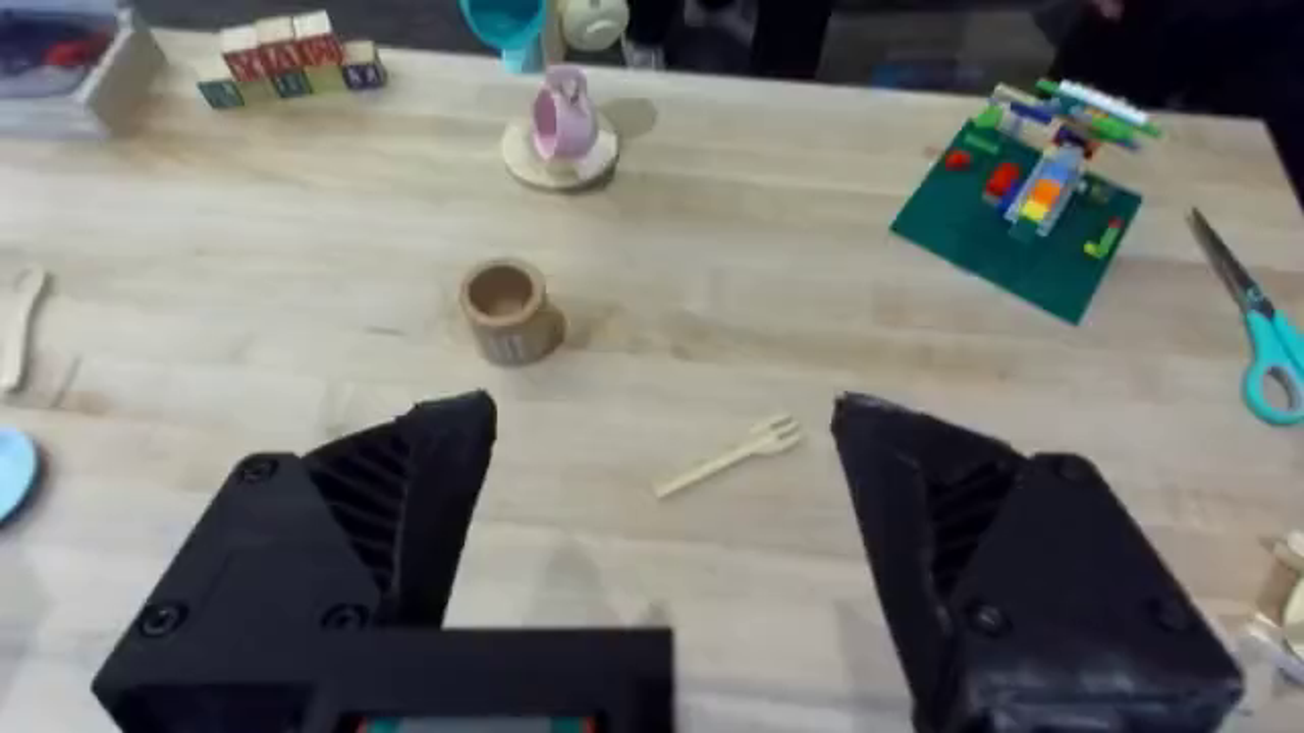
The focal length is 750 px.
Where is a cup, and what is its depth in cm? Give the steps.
Position in the image: (563, 104)
Edge pixels: (565, 66), (565, 157)
Apparent size = 157 − 66 = 91 px
True size ≈ 6.6 cm
Depth = focal length × true size / apparent size = 750 × 6.6 / 91 = 54.4 cm
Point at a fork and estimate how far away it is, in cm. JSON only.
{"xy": [777, 434], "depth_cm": 51.2}
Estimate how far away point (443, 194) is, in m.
0.62
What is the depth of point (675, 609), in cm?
45.8
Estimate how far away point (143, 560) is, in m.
0.47
